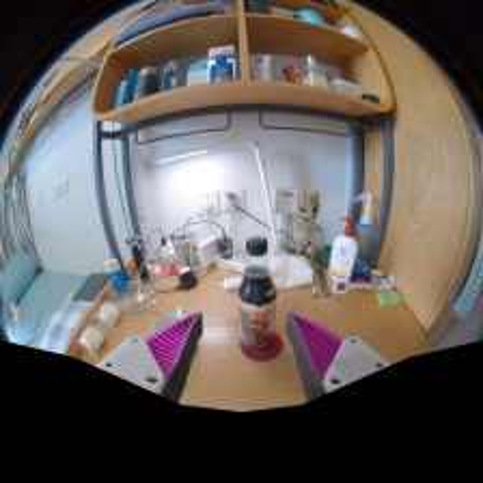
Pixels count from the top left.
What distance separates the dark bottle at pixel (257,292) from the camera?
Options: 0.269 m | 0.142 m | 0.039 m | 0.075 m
0.269 m
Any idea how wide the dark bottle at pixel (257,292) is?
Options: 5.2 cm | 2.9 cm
5.2 cm
